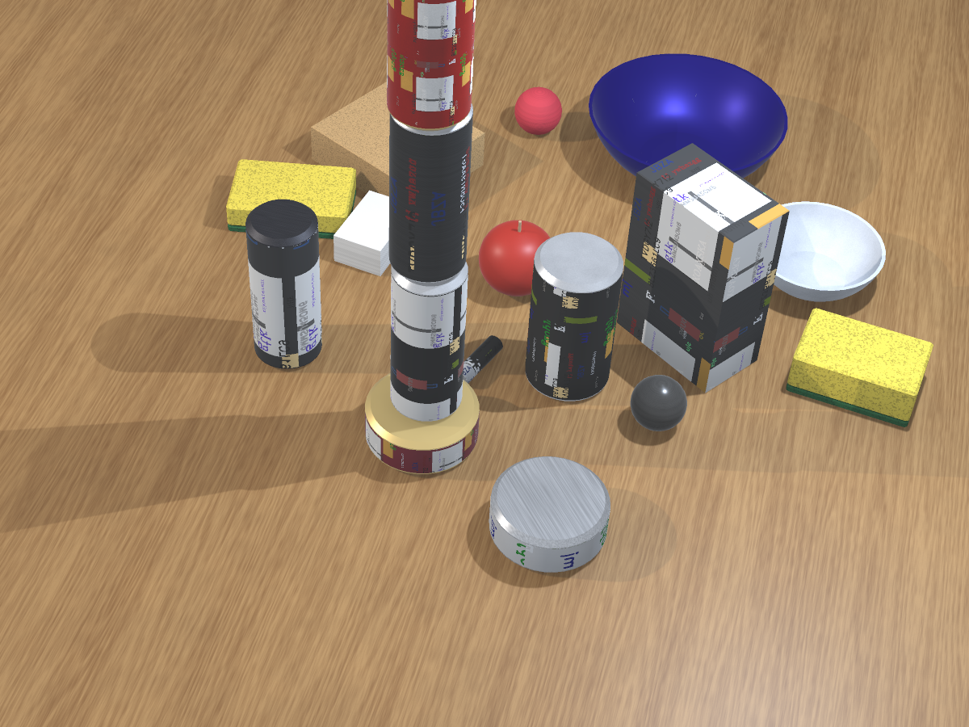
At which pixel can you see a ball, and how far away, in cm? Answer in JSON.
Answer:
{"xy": [658, 402], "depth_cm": 129.0}

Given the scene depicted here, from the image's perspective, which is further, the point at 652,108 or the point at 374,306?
the point at 652,108

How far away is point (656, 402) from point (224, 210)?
43.0 centimetres

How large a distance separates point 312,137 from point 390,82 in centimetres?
46.1

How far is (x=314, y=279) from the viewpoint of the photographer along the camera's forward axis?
129.8cm

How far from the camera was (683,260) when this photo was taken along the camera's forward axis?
1296 mm

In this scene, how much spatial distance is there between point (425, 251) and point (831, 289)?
396 millimetres

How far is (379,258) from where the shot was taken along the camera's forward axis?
1.42m

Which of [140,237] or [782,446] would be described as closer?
[782,446]

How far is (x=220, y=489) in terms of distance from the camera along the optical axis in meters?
1.26

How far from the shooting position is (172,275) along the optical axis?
1420mm

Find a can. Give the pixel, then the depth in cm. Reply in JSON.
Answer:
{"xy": [420, 437], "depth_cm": 125.8}

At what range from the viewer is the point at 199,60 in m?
1.63

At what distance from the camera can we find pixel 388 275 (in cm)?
143.1

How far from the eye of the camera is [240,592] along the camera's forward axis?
1196 mm

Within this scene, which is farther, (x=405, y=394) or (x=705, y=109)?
(x=705, y=109)

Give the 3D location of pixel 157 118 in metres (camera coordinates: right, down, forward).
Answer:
(-0.296, -0.222, 1.567)

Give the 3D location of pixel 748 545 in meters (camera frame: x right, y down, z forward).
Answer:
(0.190, 0.131, 1.245)

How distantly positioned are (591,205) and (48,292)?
46.5cm
